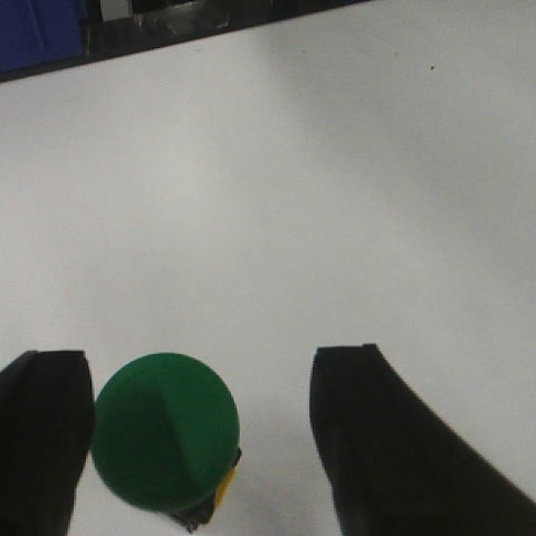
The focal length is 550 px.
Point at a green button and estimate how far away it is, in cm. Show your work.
Pixel: (164, 447)
Opposite edges: (165, 354), (165, 510)
Apparent size = 510 - 354 = 156 px
Actual size ≈ 3.7 cm
Depth = focal length × actual size / apparent size = 550 × 3.7 / 156 = 13.0 cm
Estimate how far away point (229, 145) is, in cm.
33.5
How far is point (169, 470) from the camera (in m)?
0.134
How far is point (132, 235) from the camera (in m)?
0.300
